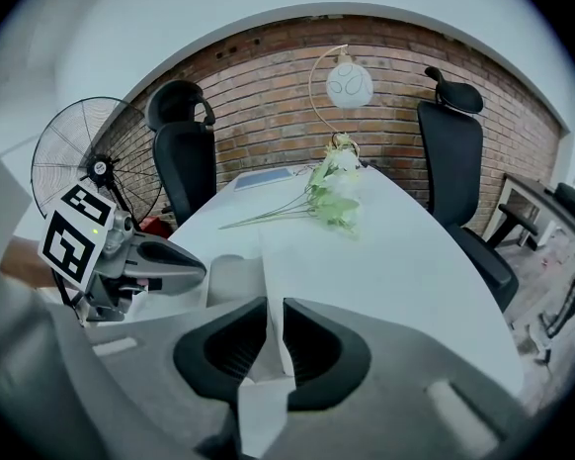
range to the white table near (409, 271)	6.5in
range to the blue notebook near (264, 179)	21.0in
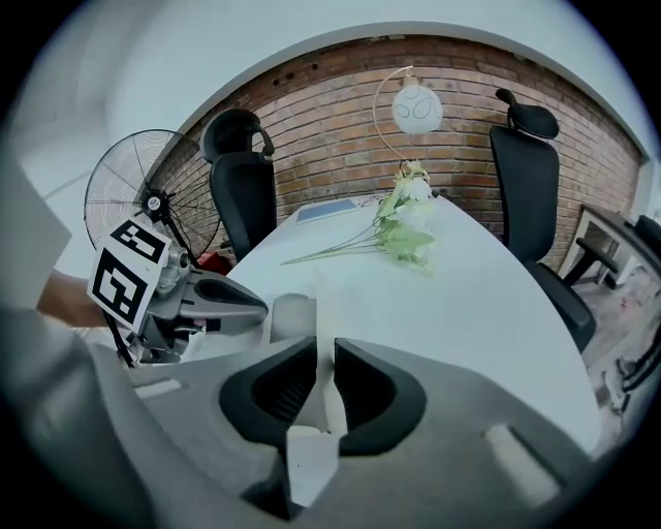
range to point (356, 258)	11.1in
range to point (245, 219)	16.0in
